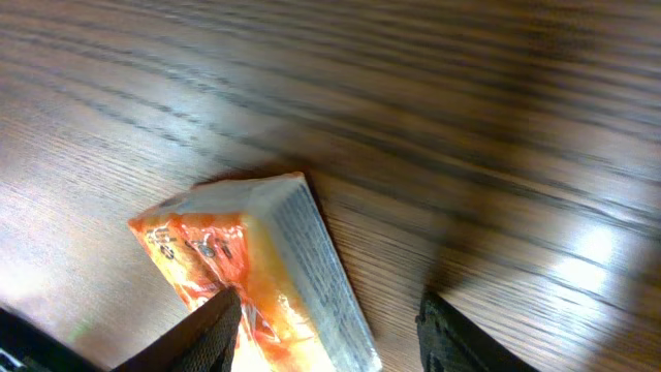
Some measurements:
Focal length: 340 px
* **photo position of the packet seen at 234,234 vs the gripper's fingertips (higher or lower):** Higher.
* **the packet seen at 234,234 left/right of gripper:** Left.
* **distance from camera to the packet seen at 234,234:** 7.9 cm.
